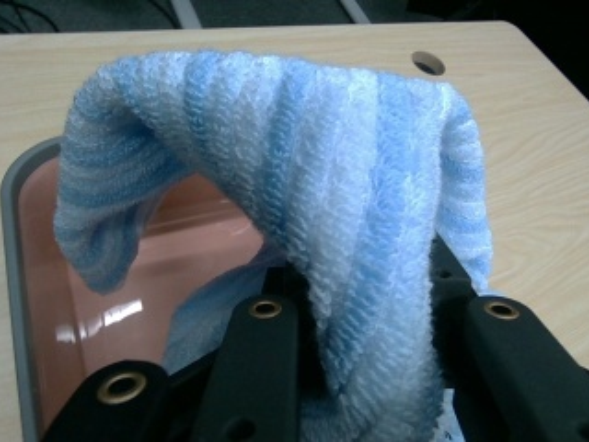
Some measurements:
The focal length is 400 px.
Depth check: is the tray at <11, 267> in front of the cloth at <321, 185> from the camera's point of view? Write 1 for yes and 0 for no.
0

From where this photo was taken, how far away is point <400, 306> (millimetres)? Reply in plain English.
The range from the camera to point <400, 306> is 72 millimetres.

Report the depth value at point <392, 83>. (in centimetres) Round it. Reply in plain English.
In camera coordinates, point <392, 83> has a depth of 8 centimetres.

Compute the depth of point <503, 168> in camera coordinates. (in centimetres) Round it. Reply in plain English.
Relative to the camera, point <503, 168> sits at a depth of 45 centimetres.

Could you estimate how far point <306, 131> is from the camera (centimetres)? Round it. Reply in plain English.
In this image, the depth of point <306, 131> is roughly 8 centimetres.

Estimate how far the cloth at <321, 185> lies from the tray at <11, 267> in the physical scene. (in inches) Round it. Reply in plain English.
The distance separating the tray at <11, 267> and the cloth at <321, 185> is roughly 7 inches.

